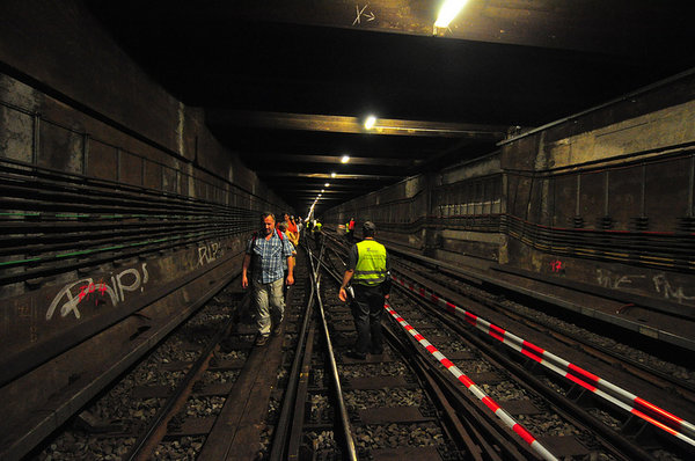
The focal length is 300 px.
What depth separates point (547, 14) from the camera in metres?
5.20

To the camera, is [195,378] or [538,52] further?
[538,52]

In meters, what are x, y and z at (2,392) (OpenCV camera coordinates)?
(-3.12, 1.46, 2.74)

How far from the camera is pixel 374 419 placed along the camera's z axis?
10.5 feet

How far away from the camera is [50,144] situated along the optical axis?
3.68 meters

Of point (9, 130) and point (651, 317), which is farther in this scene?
point (651, 317)

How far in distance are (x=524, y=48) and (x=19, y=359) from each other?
324 inches

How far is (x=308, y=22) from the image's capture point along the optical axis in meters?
4.79

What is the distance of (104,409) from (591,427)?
522 cm

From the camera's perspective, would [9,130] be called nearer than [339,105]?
Yes

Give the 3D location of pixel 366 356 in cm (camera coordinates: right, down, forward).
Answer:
(30, 197, 475)

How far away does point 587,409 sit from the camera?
3502 mm

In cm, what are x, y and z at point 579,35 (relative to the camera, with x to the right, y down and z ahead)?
(414, -348, 539)

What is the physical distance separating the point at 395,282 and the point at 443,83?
6.08 meters

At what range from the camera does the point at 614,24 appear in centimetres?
530

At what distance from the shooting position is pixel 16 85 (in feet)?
10.6

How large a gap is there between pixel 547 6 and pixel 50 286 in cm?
838

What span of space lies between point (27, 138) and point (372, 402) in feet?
16.2

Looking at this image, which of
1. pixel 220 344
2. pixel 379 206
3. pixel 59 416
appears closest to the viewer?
pixel 59 416

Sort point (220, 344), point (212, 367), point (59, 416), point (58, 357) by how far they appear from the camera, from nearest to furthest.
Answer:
point (59, 416), point (58, 357), point (212, 367), point (220, 344)

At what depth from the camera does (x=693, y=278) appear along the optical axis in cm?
560

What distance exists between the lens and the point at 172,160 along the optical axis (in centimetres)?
731

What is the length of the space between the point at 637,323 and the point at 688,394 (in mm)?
1949
